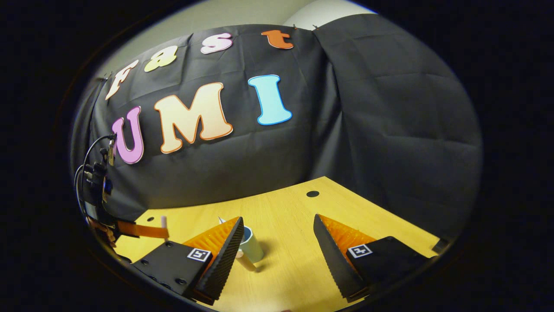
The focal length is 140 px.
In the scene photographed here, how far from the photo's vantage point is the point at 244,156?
61.8cm

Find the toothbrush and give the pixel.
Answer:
[163,222]

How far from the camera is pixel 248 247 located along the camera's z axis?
230 millimetres

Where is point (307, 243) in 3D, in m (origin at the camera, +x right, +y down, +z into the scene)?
(0.081, 0.245, 0.296)

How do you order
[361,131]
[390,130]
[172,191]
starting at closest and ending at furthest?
[390,130] → [172,191] → [361,131]

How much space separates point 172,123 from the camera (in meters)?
0.50

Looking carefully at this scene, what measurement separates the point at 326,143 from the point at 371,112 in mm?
319

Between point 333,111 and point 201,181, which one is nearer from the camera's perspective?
point 201,181

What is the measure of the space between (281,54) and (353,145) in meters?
0.74

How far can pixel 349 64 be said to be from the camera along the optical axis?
530 millimetres

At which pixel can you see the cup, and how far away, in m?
(253, 245), 0.243 m

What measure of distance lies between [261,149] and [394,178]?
27.68 inches

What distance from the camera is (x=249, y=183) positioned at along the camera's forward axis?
653 mm

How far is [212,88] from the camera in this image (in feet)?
1.74

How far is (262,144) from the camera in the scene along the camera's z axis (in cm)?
62.6

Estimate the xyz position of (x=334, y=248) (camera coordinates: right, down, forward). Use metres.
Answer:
(0.042, 0.072, 0.075)

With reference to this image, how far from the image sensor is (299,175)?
71.6 centimetres

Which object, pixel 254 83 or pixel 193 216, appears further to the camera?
pixel 254 83

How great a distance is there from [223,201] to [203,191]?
0.399 feet
